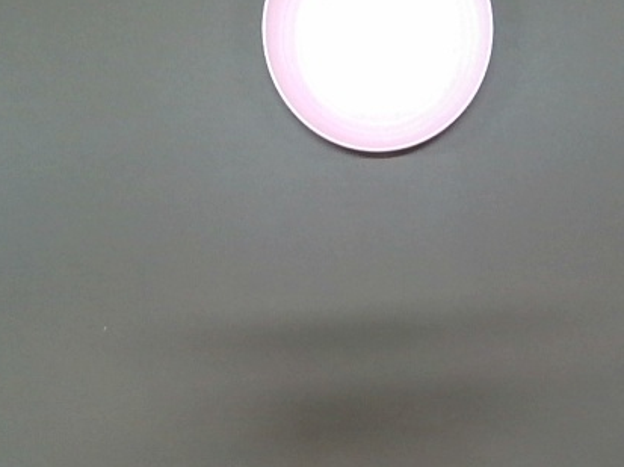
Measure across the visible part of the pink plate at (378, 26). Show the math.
Real size ≈ 19.6 cm
Edges: (263, 44), (491, 44)
Size in the image = 491 - 263 = 228 px
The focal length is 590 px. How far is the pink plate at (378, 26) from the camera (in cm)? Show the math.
Depth = focal length * real size / size in the image = 590 * 19.6 / 228 = 50.7 cm
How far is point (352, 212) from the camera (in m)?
0.551
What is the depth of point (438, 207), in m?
0.550
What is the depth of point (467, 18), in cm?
50.4
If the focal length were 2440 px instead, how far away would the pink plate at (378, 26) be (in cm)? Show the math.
Depth = focal length * real size / size in the image = 2440 * 19.6 / 228 = 209.8 cm
